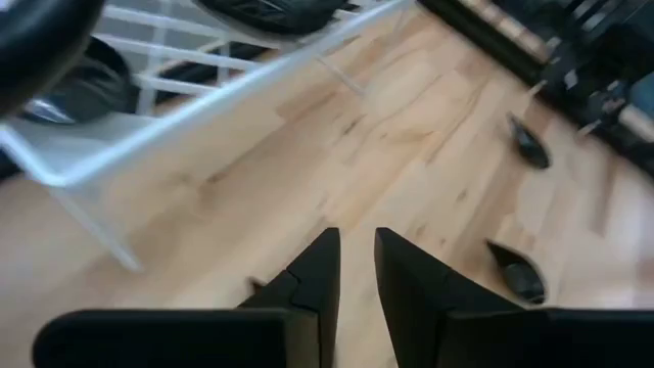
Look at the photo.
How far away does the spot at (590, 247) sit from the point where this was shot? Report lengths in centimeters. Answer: ~43.2 cm
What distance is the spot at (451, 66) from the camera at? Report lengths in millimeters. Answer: ~551 mm
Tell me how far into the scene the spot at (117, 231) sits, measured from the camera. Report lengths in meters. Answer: ~0.277 m
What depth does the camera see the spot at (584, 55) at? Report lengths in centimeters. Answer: ~53.0 cm
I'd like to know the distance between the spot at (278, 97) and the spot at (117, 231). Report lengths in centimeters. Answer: ~22.4 cm
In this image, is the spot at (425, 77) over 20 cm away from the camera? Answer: Yes
